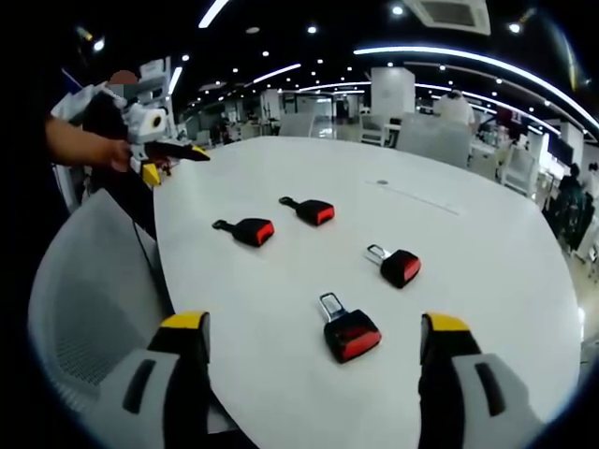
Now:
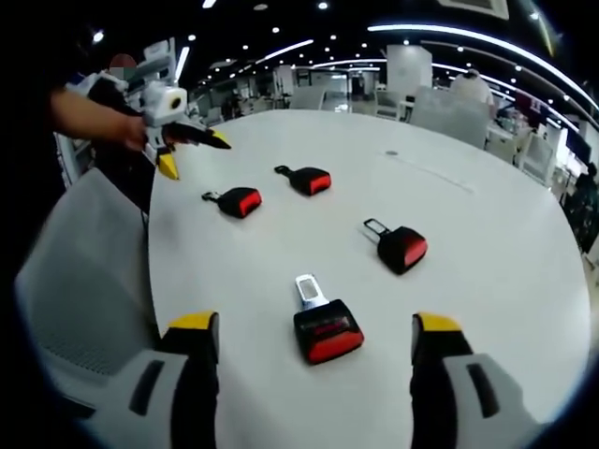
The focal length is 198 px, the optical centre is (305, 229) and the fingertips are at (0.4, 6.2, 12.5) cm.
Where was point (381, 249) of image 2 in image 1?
[383, 269]
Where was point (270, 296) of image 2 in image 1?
[295, 312]
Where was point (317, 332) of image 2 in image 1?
[345, 336]
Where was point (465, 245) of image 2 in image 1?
[453, 260]
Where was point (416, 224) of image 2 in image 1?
[409, 247]
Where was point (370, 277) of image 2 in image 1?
[375, 292]
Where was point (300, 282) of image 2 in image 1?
[323, 300]
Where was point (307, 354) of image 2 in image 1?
[338, 354]
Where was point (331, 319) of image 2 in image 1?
[354, 325]
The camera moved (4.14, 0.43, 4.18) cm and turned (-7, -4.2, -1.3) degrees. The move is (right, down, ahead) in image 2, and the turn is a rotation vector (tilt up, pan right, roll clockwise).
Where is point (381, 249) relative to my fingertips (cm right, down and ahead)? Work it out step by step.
In image 1: (383, 269)
Lens distortion: too large to triangulate
Depth ~ 21.2 cm
Right of the camera ~ 8.6 cm
Down from the camera ~ 2.2 cm
Offset = (right, down, depth) - fingertips = (8.6, 2.2, 21.2) - (0.4, 6.2, 12.5) = (8.2, -4.0, 8.7) cm
Between the fingers? no
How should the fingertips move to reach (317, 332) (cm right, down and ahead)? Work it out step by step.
In image 1: (345, 336)
Lens distortion: too large to triangulate
Depth ~ 13.7 cm
Right of the camera ~ 0.9 cm
Down from the camera ~ 7.9 cm
Offset = (right, down, depth) - fingertips = (0.9, 7.9, 13.7) - (0.4, 6.2, 12.5) = (0.5, 1.7, 1.2) cm
Between the fingers? maybe
